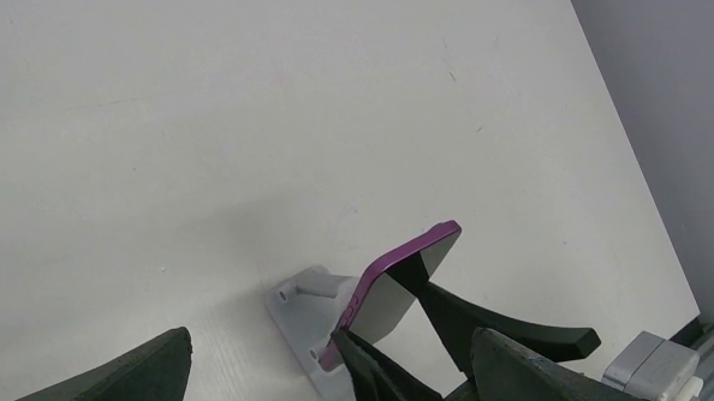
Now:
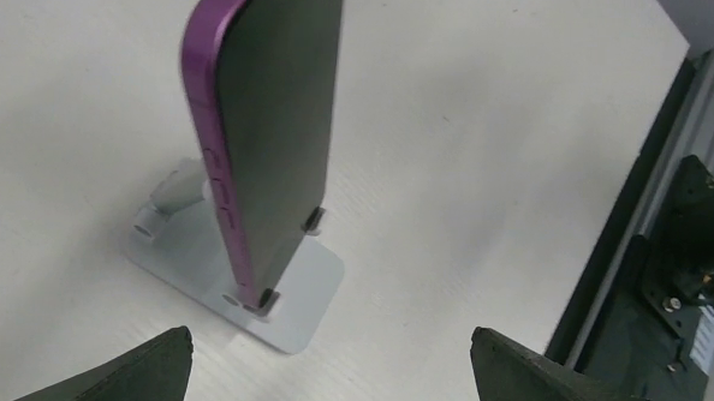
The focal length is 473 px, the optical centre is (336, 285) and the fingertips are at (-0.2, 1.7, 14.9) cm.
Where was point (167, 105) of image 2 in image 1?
[323, 229]
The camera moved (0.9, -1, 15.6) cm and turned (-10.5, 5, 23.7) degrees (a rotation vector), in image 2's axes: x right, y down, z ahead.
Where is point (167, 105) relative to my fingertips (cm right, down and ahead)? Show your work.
In image 1: (323, 229)
Lens distortion: small
Without the rotation = (323, 229) rotated by (10.5, -5, -23.7) degrees = (241, 159)
Disparity in x = 241 - 167 = 74 px
Pixels from centre = 241 - 336 = -95 px
Depth = (focal length * move right - pixels from centre * move ahead) / disparity = (473 * 0.9 - (-95) * 15.6) / 74 = (425.7 - (-1482)) / 74 = 1907.7 / 74 = 25.8 cm
Right of the camera = (x - centre x) * depth / focal length = (167 - 336) * 25.8 / 473 = -9.2 cm
Down from the camera = (y - centre y) * depth / focal length = (105 - 285) * 25.8 / 473 = -9.8 cm
Offset = (right, down, depth) - fingertips = (-9.2, -9.8, 25.8) - (-0.2, 1.7, 14.9) = (-9.0, -11.5, 10.9) cm
Is that point where the fingertips would close? no
